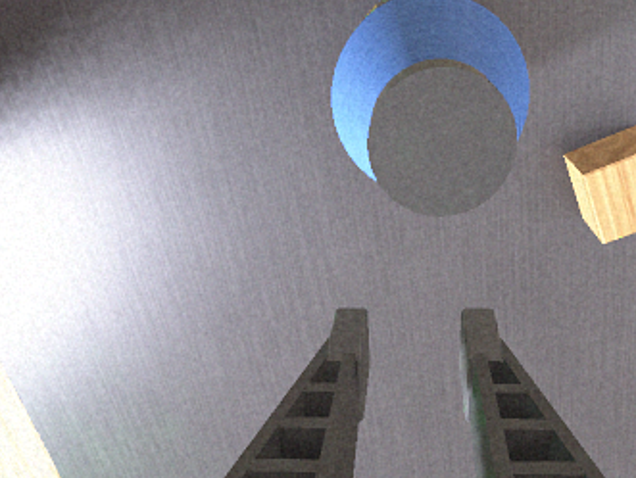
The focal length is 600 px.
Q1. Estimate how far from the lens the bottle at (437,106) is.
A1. 11.6 cm

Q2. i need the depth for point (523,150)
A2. 26.8 cm

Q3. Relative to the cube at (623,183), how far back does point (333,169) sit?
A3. 4.9 cm

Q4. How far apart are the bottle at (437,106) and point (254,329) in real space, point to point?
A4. 22.8 cm

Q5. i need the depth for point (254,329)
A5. 32.3 cm

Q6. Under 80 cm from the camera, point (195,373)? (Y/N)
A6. Y

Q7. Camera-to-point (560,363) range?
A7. 31.0 cm

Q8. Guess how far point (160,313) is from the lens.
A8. 32.6 cm

